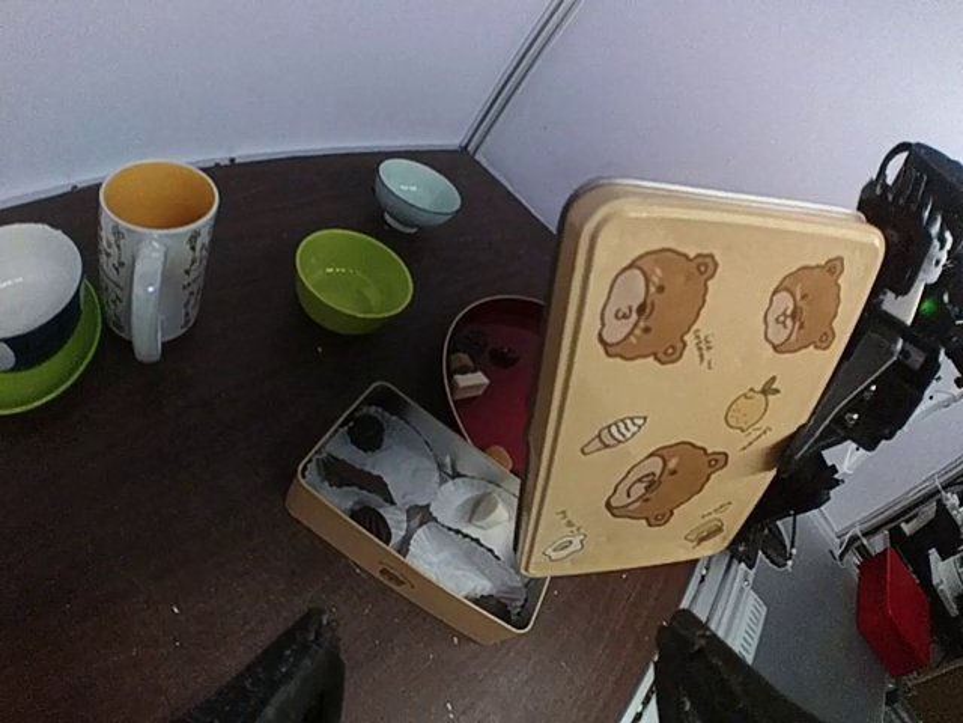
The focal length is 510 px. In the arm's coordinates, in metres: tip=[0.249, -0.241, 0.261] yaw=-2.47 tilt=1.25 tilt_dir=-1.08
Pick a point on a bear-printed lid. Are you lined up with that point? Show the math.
Bear-printed lid: at (700, 378)
Going straight down, the gripper lands at: (300, 713)
Error right in the picture ≈ 0.067 m
Error up in the picture ≈ 0.090 m
Picture right, in the arm's axes = (cos(yaw), sin(yaw)) = (cos(-2.47), sin(-2.47)) = (-0.783, -0.622)
Picture up, in the arm's axes = (-sin(yaw), cos(yaw)) = (0.622, -0.783)
Move = error right × picture right + error up × picture up = 0.067 × (-0.783, -0.622) + 0.090 × (0.622, -0.783) = (0.004, -0.112) m
Goal = tip + move = (0.249, -0.241) + (0.004, -0.112) = (0.253, -0.353) m
Distance to move = √(0.004² + (-0.112)²) = 0.112 m
Lined up (within 0.02 m)? 0.112 ≥ 0.02, so no
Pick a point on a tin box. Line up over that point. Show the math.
Tin box: at (334, 527)
Going straight down, the gripper lands at: (300, 713)
Error right in the picture ≈ -0.003 m
Error up in the picture ≈ 0.121 m
Picture right, in the arm's axes = (cos(yaw), sin(yaw)) = (cos(-2.47), sin(-2.47)) = (-0.783, -0.622)
Picture up, in the arm's axes = (-sin(yaw), cos(yaw)) = (0.622, -0.783)
Move = error right × picture right + error up × picture up = -0.003 × (-0.783, -0.622) + 0.121 × (0.622, -0.783) = (0.078, -0.093) m
Goal = tip + move = (0.249, -0.241) + (0.078, -0.093) = (0.327, -0.334) m
Distance to move = √(0.078² + (-0.093)²) = 0.121 m
Lined up to begin with (within 0.02 m)? 0.121 ≥ 0.02, so no
